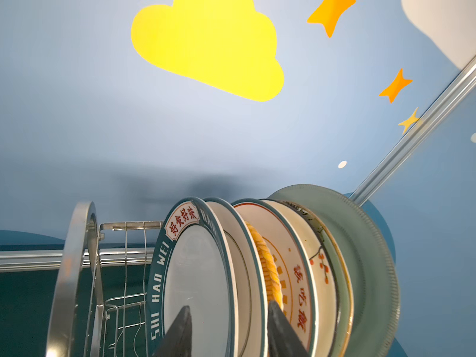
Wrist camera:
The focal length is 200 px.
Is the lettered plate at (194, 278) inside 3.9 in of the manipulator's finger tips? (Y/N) N
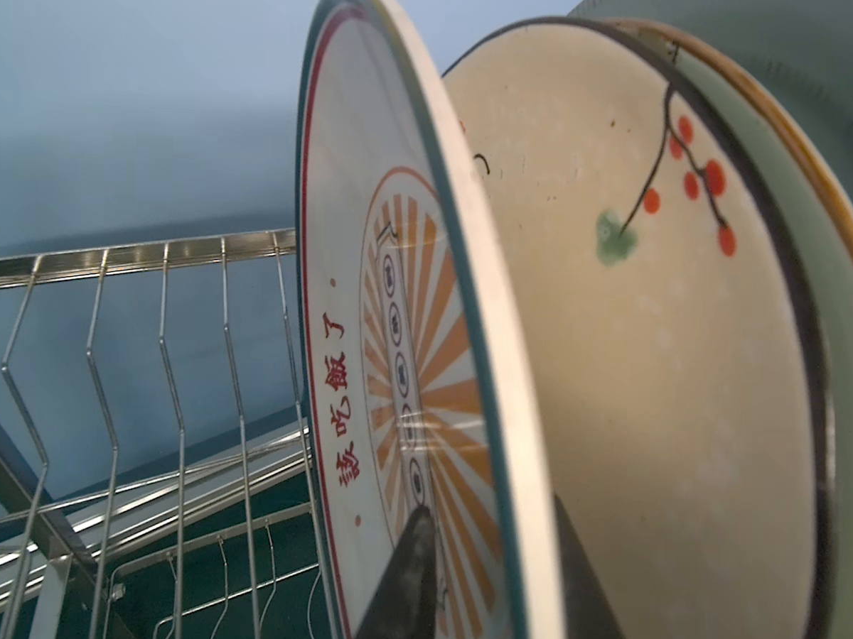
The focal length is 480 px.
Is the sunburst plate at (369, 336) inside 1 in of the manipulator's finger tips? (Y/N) N
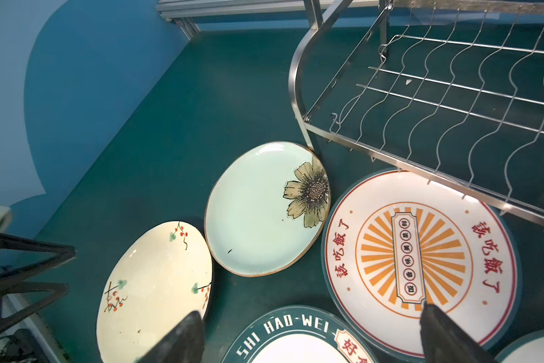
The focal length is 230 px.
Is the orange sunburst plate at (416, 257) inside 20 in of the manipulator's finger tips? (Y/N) Y
